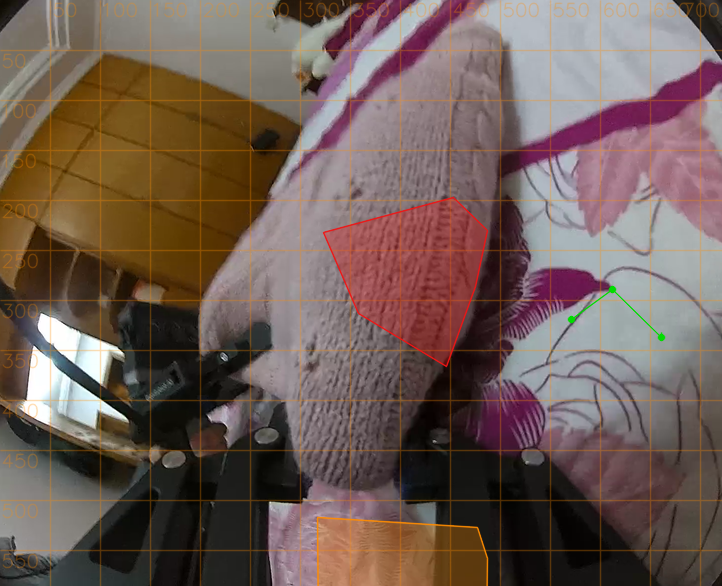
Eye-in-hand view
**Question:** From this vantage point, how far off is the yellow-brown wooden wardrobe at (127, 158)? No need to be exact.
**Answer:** 1.50 m

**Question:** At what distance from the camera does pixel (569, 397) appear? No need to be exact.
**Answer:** 0.06 m

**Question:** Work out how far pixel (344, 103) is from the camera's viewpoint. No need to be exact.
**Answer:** 0.53 m

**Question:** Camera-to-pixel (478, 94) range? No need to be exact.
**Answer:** 0.09 m

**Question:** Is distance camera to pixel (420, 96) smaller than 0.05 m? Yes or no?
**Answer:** no

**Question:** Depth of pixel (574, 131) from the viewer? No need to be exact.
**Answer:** 0.08 m

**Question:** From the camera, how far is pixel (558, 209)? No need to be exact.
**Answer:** 0.08 m

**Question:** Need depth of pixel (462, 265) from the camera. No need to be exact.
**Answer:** 0.08 m

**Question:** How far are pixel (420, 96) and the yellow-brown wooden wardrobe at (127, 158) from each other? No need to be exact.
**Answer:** 2.31 m

